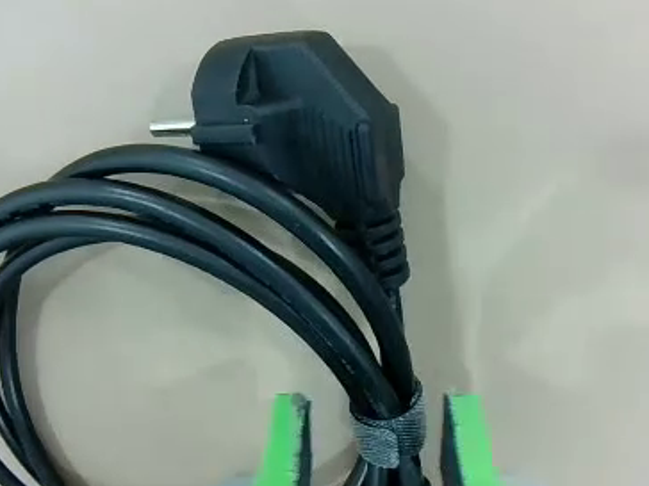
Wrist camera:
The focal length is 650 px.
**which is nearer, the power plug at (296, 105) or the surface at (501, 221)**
power plug at (296, 105)

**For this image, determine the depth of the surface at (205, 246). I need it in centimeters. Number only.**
14.3

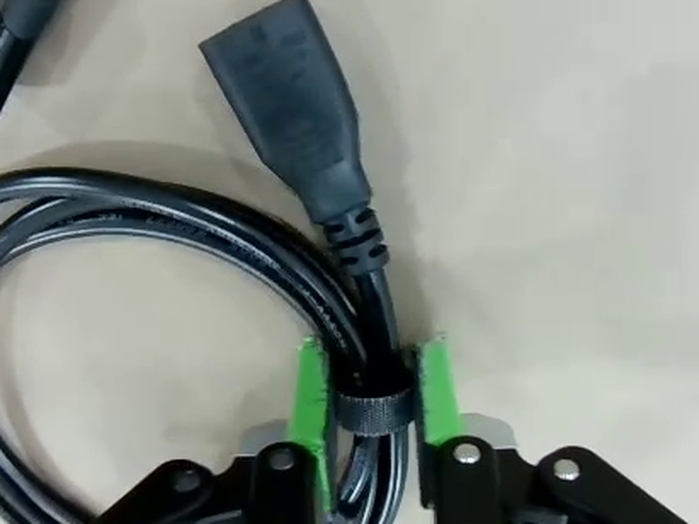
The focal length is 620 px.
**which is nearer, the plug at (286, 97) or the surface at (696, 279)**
plug at (286, 97)

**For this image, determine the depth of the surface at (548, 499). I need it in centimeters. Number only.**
9.7

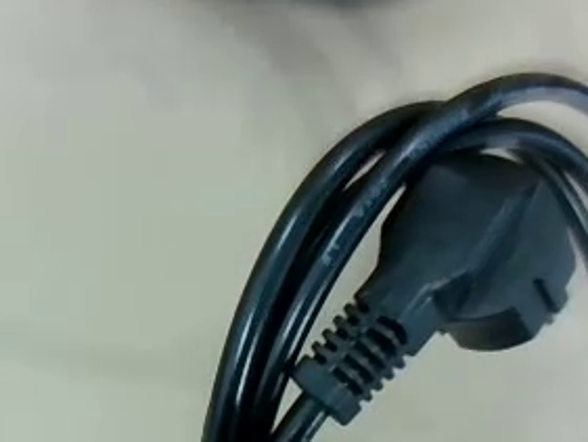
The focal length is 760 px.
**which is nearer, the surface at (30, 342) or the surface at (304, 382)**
surface at (304, 382)

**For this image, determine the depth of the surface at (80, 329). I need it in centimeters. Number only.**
24.6

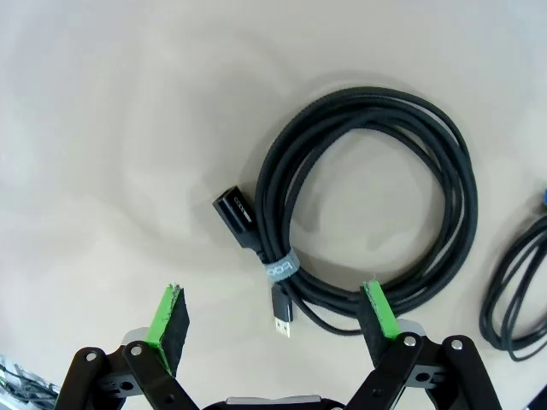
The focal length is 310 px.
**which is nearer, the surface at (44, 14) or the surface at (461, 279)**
surface at (44, 14)

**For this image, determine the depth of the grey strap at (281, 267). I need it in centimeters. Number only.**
16.3

